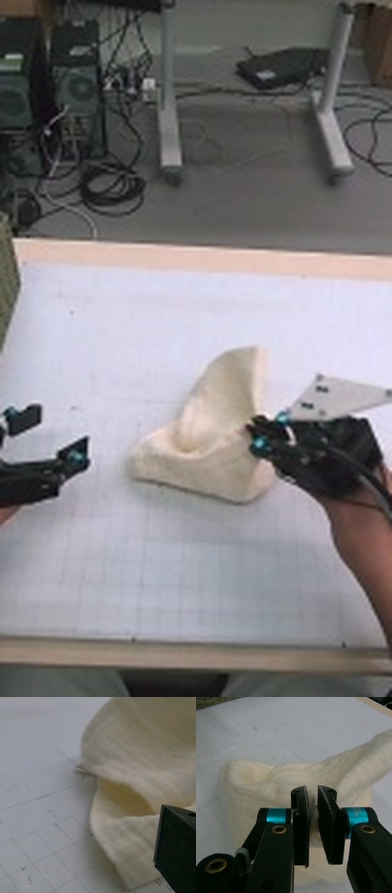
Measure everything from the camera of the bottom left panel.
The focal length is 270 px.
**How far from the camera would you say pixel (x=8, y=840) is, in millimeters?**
188mm

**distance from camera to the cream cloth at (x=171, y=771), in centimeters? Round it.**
25cm

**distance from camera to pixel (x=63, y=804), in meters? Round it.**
0.24m

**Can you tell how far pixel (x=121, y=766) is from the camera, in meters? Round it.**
0.26m

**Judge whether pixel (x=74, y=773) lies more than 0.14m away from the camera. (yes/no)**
yes

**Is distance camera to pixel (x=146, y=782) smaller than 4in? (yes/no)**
no

